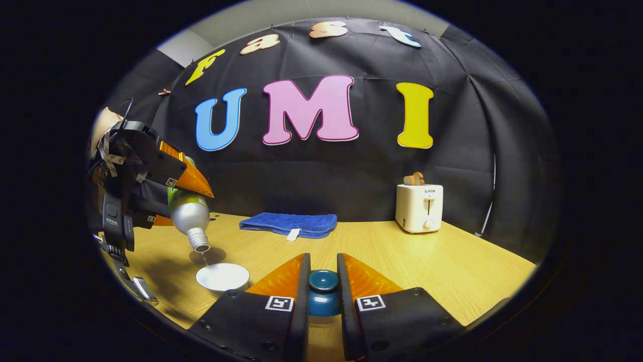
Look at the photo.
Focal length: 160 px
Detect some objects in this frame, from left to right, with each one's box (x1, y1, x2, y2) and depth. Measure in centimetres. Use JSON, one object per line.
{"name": "blue letter U", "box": [195, 88, 246, 151], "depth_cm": 62.9}
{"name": "blue towel", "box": [239, 212, 337, 238], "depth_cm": 55.3}
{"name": "pink letter M", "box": [263, 75, 359, 145], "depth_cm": 54.9}
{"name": "white toaster", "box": [395, 185, 443, 233], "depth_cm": 44.1}
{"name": "yellow letter I", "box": [396, 82, 434, 149], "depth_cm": 54.7}

